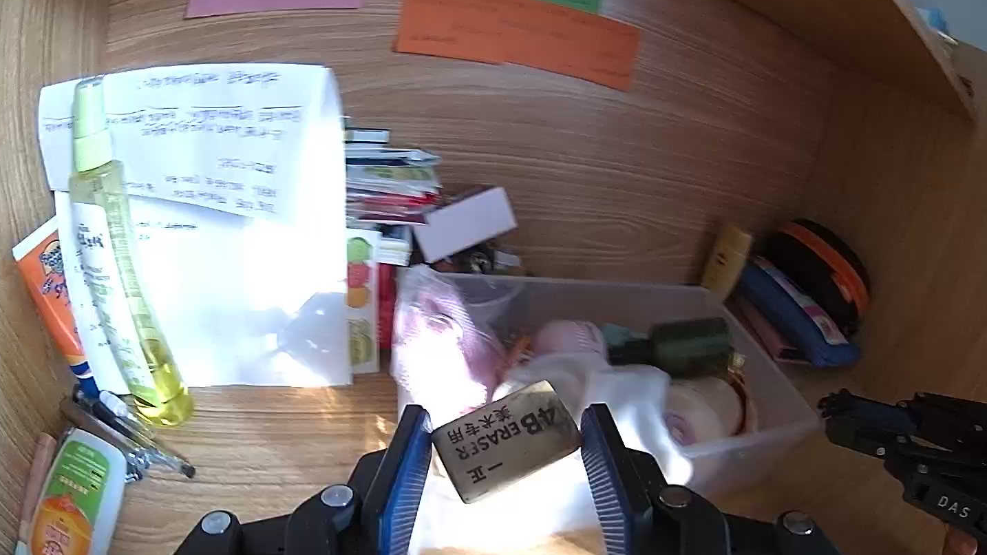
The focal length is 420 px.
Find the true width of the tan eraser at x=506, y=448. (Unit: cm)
2.4 cm
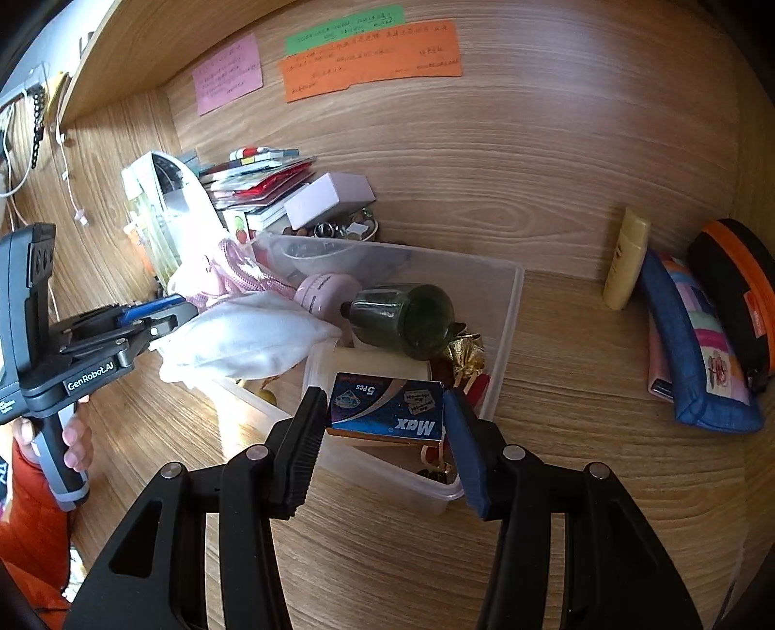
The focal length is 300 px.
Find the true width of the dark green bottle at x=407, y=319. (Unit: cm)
3.7 cm
